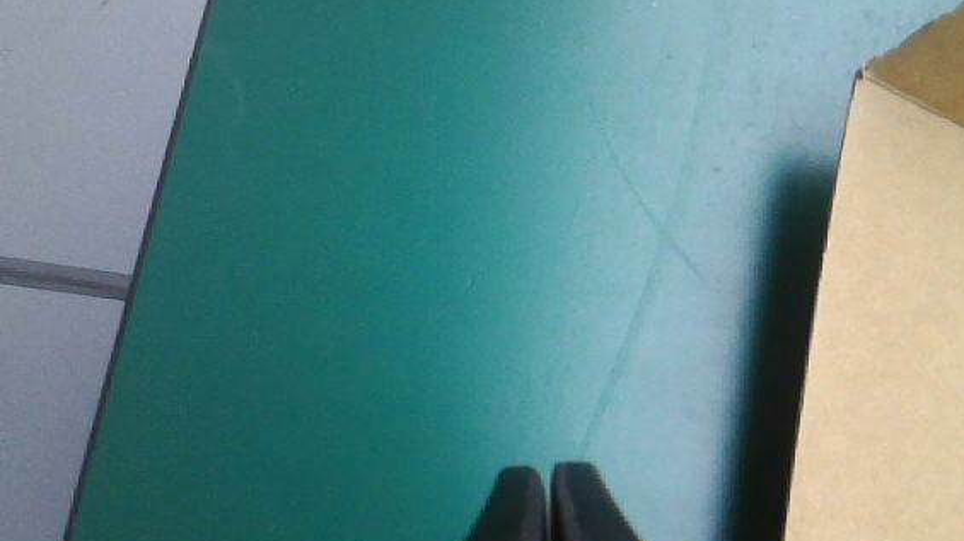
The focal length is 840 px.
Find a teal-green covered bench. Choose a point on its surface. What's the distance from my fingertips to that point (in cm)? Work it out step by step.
Where the fingertips would meet: pixel (549, 527), depth: about 12.0 cm
Teal-green covered bench: pixel (394, 195), depth: about 32.6 cm
Forward = object depth - fingertip depth = 32.6 - 12.0 = 20.6 cm
Right of the fingertips: about -5.7 cm
Down from the fingertips: about -7.4 cm
Distance = sqrt(forward^2 + right^2 + down^2) = sqrt(20.6^2 + (-5.7)^2 + (-7.4)^2) = 22.6 cm
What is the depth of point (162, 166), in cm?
31.7
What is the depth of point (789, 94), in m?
0.34
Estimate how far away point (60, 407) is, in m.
0.30
